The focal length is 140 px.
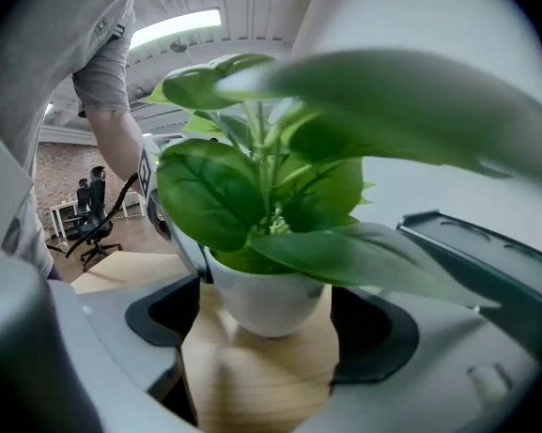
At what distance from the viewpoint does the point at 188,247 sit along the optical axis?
11.0 centimetres

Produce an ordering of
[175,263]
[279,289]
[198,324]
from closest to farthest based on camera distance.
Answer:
[279,289] → [198,324] → [175,263]

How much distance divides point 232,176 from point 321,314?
151 mm

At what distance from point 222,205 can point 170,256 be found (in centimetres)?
20.7

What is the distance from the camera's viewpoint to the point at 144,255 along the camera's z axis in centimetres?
20.7

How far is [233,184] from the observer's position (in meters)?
0.088

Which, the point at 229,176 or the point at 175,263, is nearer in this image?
the point at 229,176

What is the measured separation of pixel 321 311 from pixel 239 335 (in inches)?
3.44

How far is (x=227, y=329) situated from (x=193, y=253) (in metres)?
0.076

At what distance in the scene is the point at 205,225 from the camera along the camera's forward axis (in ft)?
0.291

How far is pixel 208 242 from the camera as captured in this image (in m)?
0.092

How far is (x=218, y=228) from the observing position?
9.1 cm

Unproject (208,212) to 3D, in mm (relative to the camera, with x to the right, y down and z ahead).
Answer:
(-41, -2, 87)

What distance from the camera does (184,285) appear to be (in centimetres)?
8.1

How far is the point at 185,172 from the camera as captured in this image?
83mm

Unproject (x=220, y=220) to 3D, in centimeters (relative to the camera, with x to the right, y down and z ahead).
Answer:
(-3.3, 0.3, 9.0)

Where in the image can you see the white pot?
(264, 302)
